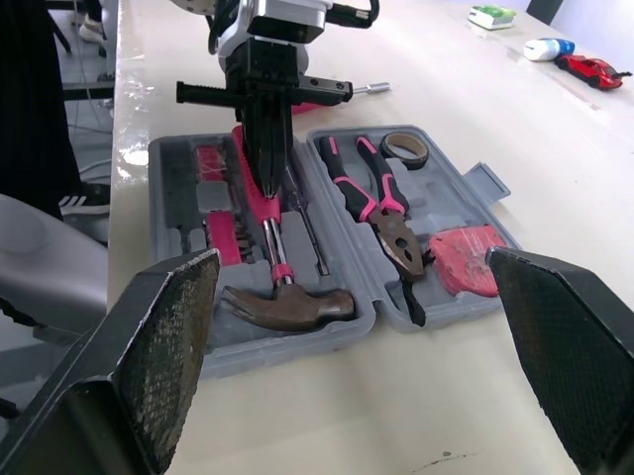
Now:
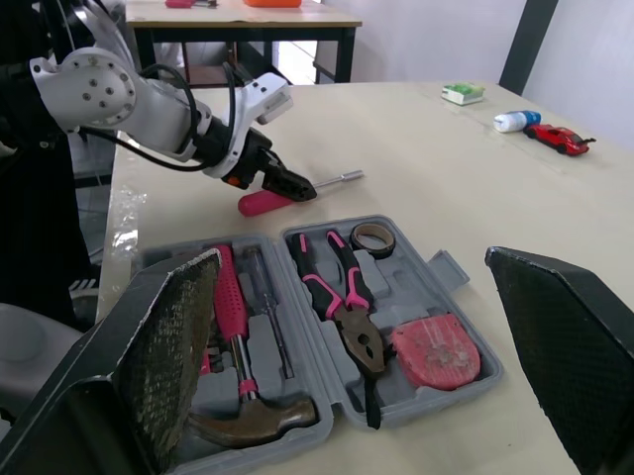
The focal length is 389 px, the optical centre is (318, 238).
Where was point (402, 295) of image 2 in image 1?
[436, 206]
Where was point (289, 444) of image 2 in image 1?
[332, 335]
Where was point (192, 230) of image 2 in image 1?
[210, 126]
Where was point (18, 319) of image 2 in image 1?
[18, 210]
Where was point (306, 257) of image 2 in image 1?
[337, 160]
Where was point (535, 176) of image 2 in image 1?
[566, 106]
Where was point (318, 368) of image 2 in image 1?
[356, 266]
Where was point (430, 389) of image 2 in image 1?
[471, 294]
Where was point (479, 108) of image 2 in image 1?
[508, 34]
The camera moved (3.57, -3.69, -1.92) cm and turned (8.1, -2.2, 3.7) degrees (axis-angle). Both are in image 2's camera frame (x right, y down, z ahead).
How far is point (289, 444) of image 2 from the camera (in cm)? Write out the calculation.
In image 1: (332, 335)
Lens distortion: small
Corrected for the turn = (332, 335) rotated by (-8.1, 2.2, -3.7) degrees = (356, 395)
Disparity in x = 356 - 289 = 67 px
Pixels from centre = 356 - 318 = 38 px
Depth = (focal length * move right - pixels from centre * move ahead) / disparity = (389 * 3.57 - 38 * (-1.92)) / 67 = (1388.73 - (-72.96)) / 67 = 1461.69 / 67 = 21.8 cm
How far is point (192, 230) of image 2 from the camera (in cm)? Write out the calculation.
In image 1: (210, 126)
Lens distortion: small
Corrected for the turn = (210, 126) rotated by (-8.1, 2.2, -3.7) degrees = (224, 191)
Disparity in y = 191 - 230 = -39 px
Pixels from centre = 191 - 238 = -47 px
Depth = (focal length * move down - pixels from centre * move ahead) / disparity = (389 * (-3.69) - (-47) * (-1.92)) / (-39) = (-1435.41 - 90.24) / (-39) = -1525.65 / (-39) = 39.1 cm
